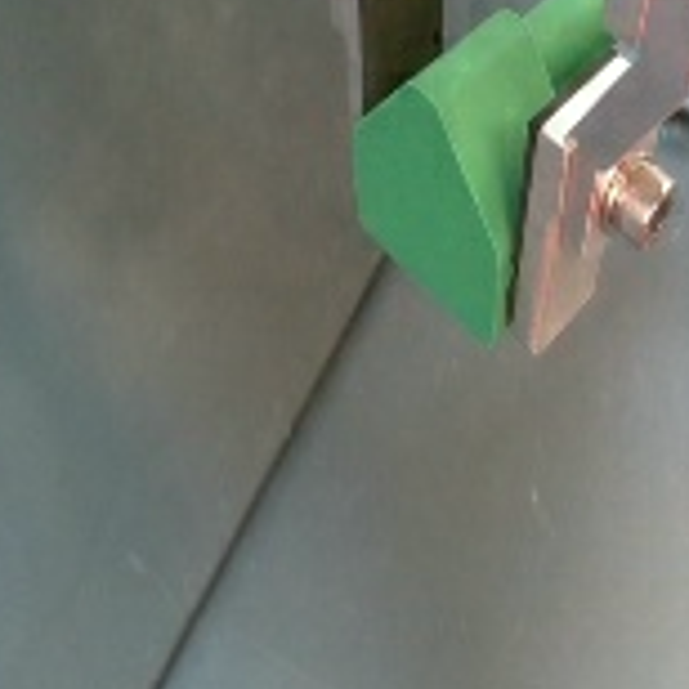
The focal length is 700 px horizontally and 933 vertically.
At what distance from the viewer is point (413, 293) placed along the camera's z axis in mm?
294

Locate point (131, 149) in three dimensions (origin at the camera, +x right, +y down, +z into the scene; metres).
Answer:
(-0.068, -0.047, 0.235)

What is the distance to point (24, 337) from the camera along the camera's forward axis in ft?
0.691

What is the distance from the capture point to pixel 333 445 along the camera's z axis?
0.264 meters

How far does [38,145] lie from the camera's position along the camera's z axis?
218mm

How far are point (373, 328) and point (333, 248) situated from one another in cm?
3.0

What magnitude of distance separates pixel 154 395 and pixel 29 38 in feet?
0.289

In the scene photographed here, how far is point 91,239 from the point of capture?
0.738 feet

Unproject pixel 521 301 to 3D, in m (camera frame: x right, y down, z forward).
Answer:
(0.035, -0.006, 0.134)

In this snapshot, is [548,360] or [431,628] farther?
[548,360]

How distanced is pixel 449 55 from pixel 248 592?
15.8 cm

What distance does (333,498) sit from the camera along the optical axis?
0.833 ft

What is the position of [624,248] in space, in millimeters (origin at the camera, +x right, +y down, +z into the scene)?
(122, -32, 294)

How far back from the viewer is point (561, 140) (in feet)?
0.359

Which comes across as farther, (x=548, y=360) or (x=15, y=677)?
(x=548, y=360)

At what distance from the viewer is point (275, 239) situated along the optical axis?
0.264m

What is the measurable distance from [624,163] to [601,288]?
18.5cm

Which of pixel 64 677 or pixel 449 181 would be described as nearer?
pixel 449 181

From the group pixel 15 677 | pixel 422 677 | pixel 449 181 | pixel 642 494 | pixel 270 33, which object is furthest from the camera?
pixel 270 33

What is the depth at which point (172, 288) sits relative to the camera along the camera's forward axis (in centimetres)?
23.8

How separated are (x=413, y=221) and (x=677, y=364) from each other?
168 mm

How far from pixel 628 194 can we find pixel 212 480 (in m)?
0.167

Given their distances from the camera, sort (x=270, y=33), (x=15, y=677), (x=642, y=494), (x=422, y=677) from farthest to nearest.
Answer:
(x=270, y=33)
(x=642, y=494)
(x=422, y=677)
(x=15, y=677)
